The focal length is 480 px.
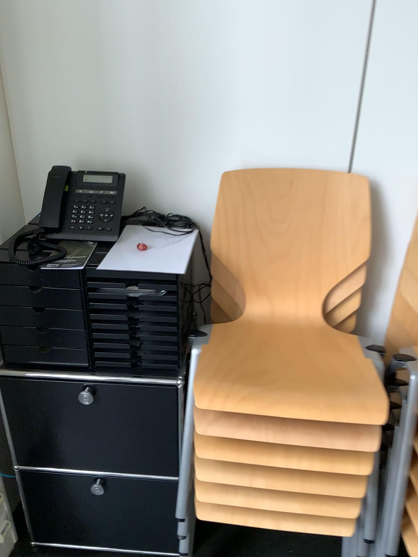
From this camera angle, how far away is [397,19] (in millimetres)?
1153

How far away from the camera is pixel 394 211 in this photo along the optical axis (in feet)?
4.43

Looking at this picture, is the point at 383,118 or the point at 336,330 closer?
the point at 383,118

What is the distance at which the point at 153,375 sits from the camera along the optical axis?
1.29 metres

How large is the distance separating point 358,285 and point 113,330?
0.70 m

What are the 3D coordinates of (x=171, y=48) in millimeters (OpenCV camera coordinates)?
(-99, -610, 1268)

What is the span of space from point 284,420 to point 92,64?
1.06 m

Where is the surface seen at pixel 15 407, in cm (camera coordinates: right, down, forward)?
(-61, 41, 153)

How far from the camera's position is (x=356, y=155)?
1.31 meters

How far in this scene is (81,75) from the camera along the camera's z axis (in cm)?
134

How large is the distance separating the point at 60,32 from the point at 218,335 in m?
0.93

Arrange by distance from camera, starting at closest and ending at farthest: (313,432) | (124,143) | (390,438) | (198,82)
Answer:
(313,432) → (390,438) → (198,82) → (124,143)

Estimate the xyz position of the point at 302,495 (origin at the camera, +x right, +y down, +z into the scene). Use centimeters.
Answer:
(23, 53, 117)

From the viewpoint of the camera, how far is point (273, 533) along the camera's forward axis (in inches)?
66.2

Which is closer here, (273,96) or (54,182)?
(273,96)

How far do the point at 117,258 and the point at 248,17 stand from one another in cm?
69

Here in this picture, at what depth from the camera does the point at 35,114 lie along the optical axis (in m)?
1.41

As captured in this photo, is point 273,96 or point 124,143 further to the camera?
point 124,143

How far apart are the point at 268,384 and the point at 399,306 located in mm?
539

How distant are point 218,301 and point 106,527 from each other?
2.66 feet

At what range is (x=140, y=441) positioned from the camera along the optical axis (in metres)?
1.32

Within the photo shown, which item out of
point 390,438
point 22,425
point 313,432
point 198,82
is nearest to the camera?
point 313,432

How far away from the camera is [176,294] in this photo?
1218 millimetres
